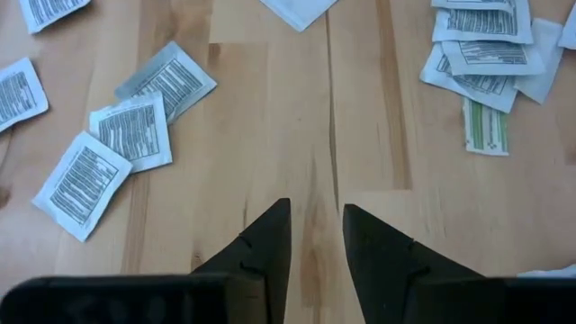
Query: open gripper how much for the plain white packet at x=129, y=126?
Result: A grasp on the plain white packet at x=129, y=126 requires a jaw opening of about 4.5 cm.
